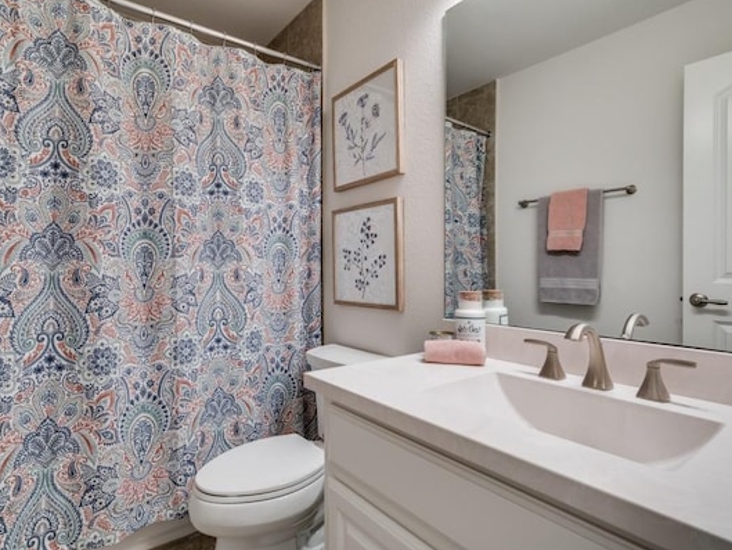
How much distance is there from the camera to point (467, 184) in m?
1.31

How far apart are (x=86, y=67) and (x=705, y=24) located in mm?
1756

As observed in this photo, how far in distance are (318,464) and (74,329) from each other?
3.17ft

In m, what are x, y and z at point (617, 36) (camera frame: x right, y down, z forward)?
(0.60, -0.57, 0.96)

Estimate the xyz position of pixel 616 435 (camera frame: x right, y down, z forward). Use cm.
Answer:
(48, 31, 78)

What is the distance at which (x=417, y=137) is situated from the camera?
141cm

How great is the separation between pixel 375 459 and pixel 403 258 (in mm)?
796

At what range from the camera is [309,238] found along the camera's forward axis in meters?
1.84

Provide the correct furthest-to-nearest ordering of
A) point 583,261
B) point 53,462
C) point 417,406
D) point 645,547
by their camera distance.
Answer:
point 53,462 → point 583,261 → point 417,406 → point 645,547

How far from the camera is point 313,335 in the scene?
185 cm

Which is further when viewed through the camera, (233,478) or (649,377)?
(233,478)

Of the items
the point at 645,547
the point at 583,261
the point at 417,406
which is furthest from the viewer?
the point at 583,261

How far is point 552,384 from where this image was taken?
0.90 metres

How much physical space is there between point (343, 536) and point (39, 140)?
59.8 inches

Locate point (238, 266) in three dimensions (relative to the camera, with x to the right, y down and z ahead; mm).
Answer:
(-551, -36, 1631)

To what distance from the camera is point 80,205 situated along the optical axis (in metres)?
1.31

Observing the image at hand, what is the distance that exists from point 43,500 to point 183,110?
4.82ft

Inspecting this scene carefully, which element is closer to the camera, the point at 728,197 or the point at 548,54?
the point at 728,197

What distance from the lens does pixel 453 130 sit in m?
1.33

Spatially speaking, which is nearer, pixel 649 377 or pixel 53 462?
pixel 649 377

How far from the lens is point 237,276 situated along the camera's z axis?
64.1 inches

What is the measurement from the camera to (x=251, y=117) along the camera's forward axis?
1.68 metres

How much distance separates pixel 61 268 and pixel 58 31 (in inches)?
32.0
